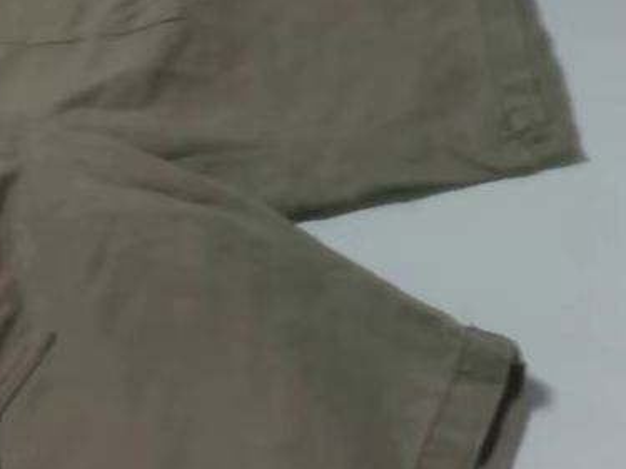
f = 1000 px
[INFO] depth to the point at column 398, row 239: 462 mm
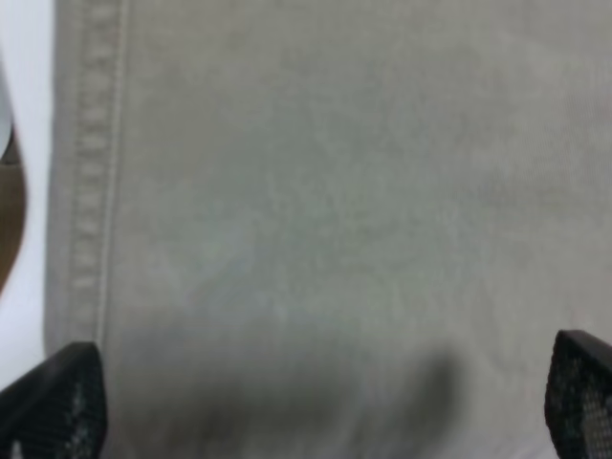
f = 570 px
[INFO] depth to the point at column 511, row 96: 148 mm
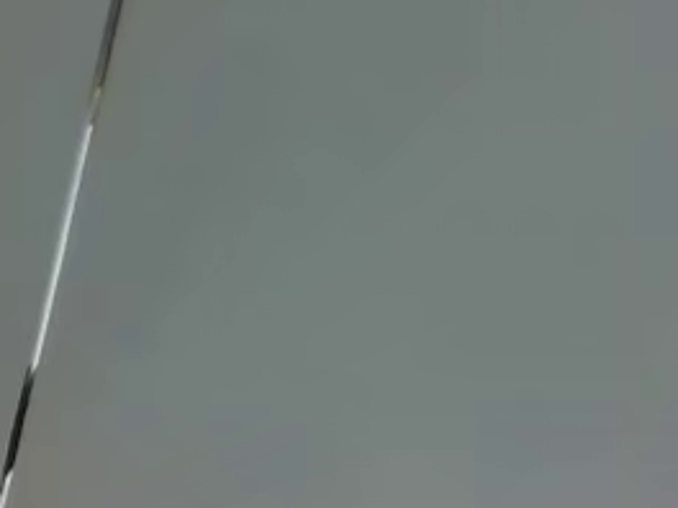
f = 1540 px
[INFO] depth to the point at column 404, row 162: 422 mm
